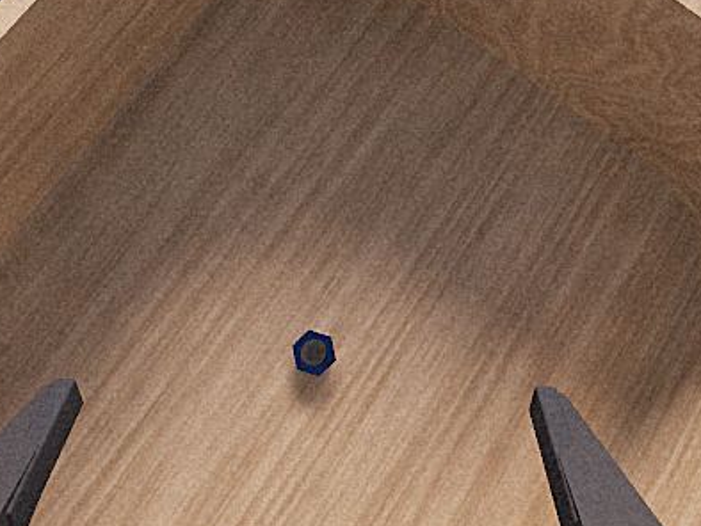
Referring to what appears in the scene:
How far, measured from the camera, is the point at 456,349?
21.0cm

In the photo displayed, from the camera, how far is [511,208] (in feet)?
0.707

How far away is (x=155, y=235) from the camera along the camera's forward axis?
20.2 centimetres

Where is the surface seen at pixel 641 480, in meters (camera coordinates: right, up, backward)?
(0.090, -0.067, -0.195)

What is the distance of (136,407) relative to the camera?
7.79 inches

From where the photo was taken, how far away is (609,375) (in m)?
0.215

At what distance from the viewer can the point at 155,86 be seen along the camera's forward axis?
0.205 metres

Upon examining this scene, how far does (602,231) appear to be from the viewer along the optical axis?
8.61 inches

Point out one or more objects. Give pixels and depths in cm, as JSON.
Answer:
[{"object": "bin", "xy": [358, 183], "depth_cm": 21.0}, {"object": "nut", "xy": [324, 363], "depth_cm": 19.8}]

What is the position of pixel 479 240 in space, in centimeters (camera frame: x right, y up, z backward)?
(4.6, 0.8, -21.4)

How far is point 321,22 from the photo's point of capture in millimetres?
213

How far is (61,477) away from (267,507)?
0.064 metres
